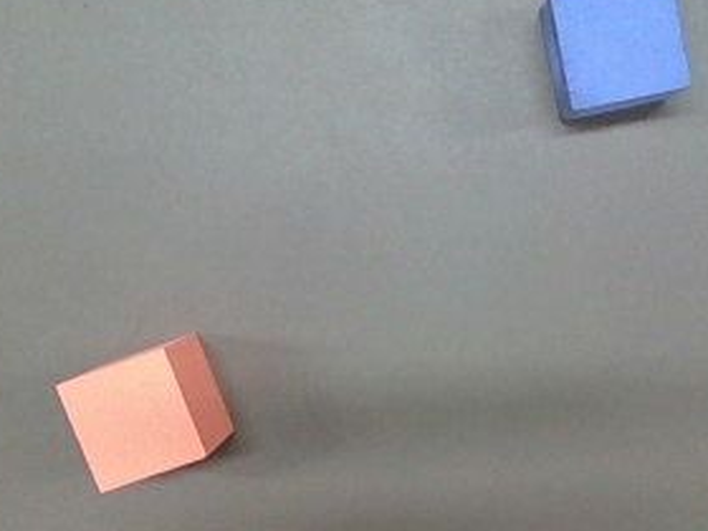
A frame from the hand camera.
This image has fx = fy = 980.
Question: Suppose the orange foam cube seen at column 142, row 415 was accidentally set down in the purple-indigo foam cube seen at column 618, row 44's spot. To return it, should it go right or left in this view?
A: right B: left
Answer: B: left

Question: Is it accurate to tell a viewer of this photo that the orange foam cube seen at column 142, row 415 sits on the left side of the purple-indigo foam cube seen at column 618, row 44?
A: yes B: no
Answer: A: yes

